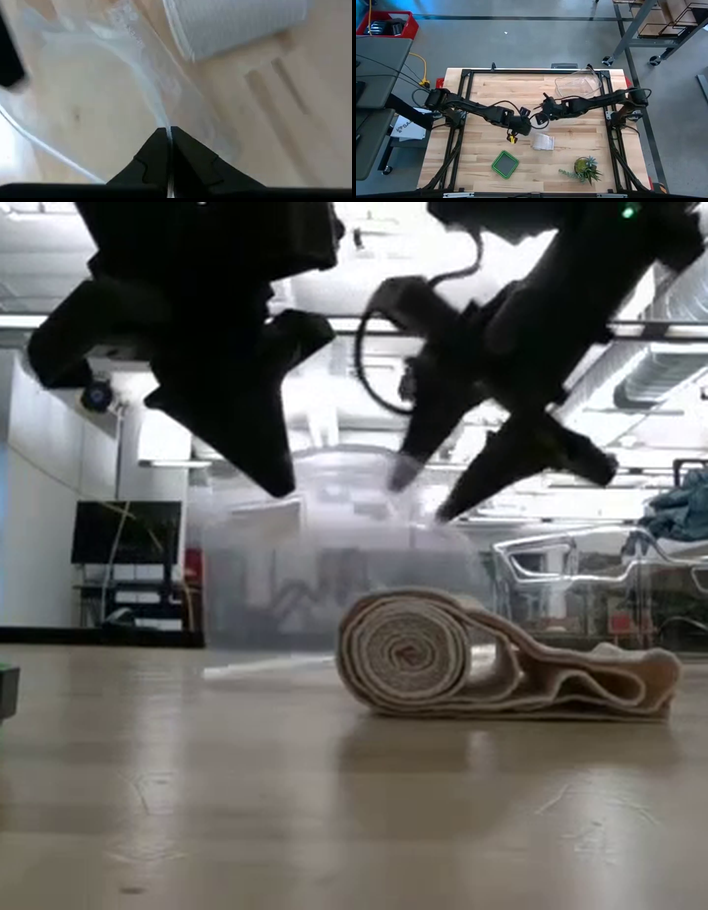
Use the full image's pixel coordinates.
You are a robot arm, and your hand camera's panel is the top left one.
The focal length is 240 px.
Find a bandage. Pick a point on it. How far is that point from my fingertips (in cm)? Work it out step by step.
Where the fingertips would meet: at (166, 137), depth ≈ 11.0 cm
Bandage: at (231, 1), depth ≈ 15.4 cm
Ahead = object depth − fingertip depth = 15.4 − 11.0 = 4.4 cm
Right of the fingertips ≈ 4.6 cm
Down from the fingertips ≈ -8.0 cm
Total distance = √(ahead² + right² + down²) = √(4.4² + 4.6² + (-8.0)²) = 10.2 cm
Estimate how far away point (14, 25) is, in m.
0.275
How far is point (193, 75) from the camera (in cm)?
20.1
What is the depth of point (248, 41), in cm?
17.2
